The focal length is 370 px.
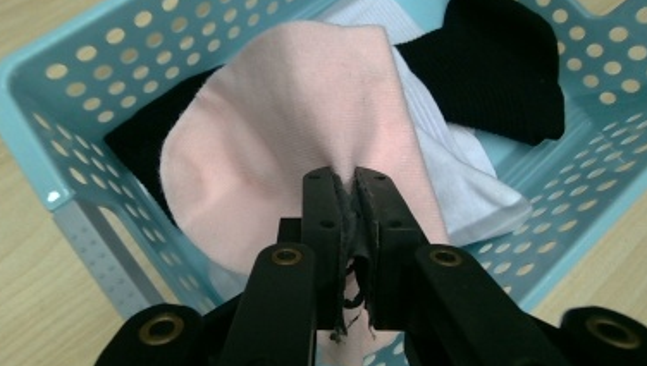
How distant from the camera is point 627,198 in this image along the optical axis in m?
0.164

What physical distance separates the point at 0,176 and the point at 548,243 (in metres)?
0.301

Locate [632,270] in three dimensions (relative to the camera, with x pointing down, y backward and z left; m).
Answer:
(0.057, -0.250, -0.202)

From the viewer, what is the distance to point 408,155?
0.141 metres

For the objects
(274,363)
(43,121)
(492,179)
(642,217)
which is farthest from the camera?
(642,217)

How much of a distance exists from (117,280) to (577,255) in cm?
18.1

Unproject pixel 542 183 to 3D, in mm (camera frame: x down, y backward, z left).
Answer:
(0, -241, -139)

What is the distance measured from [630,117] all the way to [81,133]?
32.1cm

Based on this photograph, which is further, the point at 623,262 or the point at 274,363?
the point at 623,262

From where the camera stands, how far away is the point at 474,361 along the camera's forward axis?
5.2 centimetres

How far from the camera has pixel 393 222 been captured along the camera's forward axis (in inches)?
3.30

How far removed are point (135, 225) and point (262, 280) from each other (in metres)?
0.131

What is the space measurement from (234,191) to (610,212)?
0.525 ft

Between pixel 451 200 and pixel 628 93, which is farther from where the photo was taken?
pixel 628 93

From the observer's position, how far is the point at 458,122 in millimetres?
236

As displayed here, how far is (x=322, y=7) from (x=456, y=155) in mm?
135

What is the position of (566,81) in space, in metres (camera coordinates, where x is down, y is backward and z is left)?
(-0.070, -0.260, -0.167)

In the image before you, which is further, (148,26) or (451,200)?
(451,200)

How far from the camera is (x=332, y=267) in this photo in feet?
0.262

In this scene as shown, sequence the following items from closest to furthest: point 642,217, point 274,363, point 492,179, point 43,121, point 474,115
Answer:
1. point 274,363
2. point 43,121
3. point 492,179
4. point 474,115
5. point 642,217

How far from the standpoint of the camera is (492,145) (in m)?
0.252

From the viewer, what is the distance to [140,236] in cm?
17.0

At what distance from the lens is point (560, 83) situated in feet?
0.866
